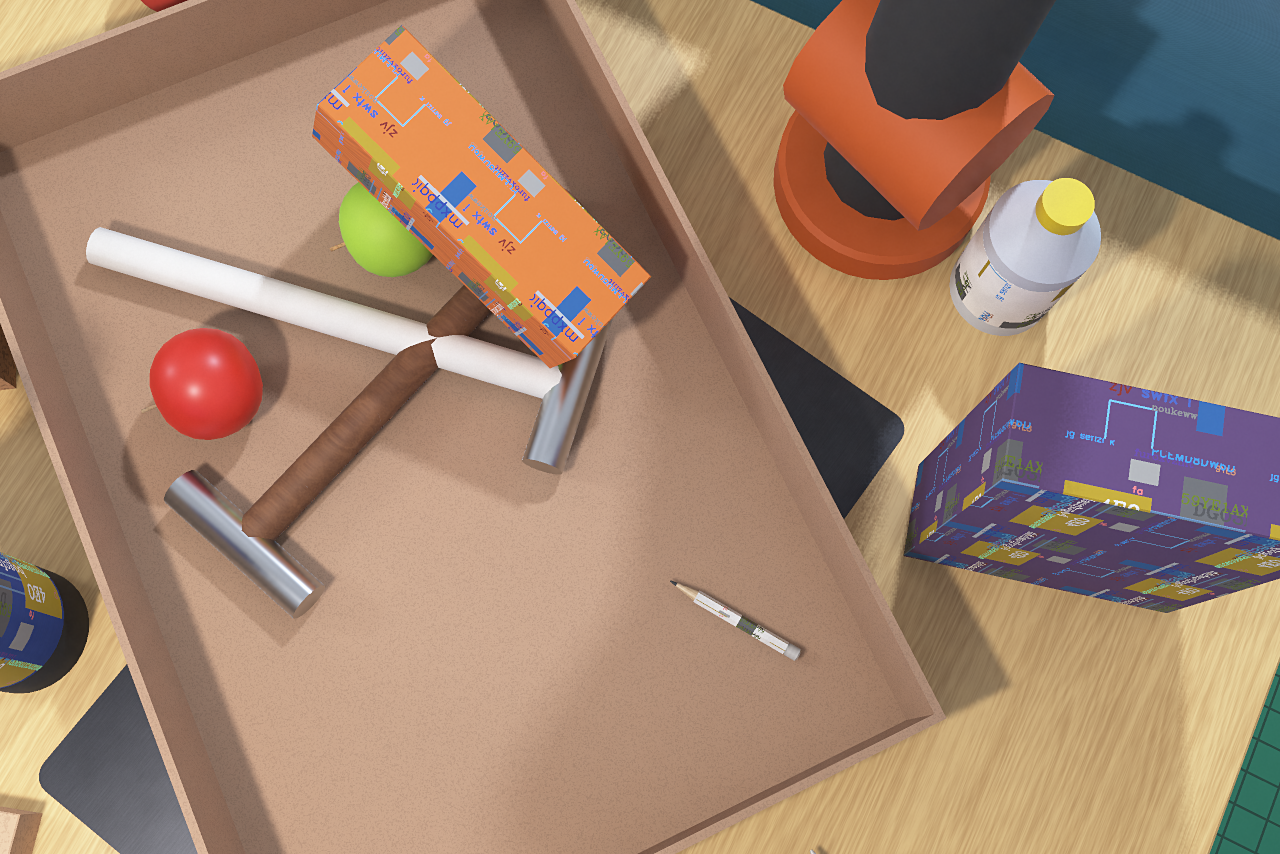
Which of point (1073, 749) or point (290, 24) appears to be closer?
point (1073, 749)

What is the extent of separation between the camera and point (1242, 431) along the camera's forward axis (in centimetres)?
64.3

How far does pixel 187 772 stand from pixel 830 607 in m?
0.390

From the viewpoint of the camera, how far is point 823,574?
0.836 meters

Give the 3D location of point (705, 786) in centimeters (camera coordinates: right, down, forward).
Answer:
(3.9, 21.6, 80.0)

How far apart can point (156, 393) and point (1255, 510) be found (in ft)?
1.992

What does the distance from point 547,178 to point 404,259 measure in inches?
4.72

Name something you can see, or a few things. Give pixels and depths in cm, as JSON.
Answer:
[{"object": "hammer", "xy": [373, 332], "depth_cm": 84.4}, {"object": "pencil", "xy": [740, 622], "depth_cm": 81.9}]

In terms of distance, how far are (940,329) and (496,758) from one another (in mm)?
398

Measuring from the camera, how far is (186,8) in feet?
2.778

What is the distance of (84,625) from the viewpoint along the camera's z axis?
81.1 centimetres

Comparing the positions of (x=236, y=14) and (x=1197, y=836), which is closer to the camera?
(x=1197, y=836)

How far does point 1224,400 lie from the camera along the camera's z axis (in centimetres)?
87.6

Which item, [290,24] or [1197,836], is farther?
[290,24]

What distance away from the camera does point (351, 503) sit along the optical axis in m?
0.840

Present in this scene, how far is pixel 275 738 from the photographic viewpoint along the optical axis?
2.628 ft

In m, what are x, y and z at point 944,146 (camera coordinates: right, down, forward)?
(0.169, -0.155, 0.738)

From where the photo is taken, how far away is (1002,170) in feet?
3.002
